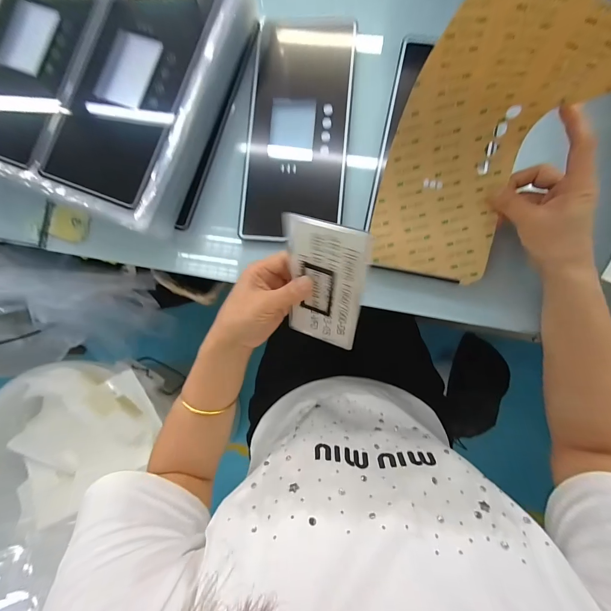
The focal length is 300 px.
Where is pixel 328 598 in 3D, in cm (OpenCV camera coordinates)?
(1.3, 16.4, 16.8)

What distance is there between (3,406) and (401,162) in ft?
3.06

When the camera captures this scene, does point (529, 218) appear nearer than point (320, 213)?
Yes

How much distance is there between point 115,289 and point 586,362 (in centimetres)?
65.9

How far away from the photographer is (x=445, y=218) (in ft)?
1.08

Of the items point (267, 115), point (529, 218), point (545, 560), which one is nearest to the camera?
point (545, 560)

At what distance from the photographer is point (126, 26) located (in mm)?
334

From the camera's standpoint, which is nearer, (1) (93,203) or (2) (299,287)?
(2) (299,287)

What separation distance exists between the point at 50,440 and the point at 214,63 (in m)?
0.88

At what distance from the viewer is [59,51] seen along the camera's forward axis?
344mm

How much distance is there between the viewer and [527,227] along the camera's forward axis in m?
0.29

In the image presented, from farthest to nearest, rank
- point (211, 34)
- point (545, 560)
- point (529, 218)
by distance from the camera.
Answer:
point (211, 34)
point (529, 218)
point (545, 560)

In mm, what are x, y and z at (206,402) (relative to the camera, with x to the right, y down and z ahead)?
(-108, 107, 328)

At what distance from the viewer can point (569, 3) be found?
174 millimetres

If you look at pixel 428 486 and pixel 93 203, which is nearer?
pixel 428 486

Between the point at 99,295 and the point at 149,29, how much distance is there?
37.2cm

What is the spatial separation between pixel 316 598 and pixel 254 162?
41.1 cm

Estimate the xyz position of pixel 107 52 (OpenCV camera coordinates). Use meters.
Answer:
(-0.220, -0.282, 0.334)

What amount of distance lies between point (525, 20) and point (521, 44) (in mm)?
22

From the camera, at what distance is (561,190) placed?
28.3cm

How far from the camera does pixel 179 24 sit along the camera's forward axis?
1.072ft

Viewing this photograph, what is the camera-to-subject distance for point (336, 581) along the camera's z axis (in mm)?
175

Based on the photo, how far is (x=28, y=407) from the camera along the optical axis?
71.5 centimetres
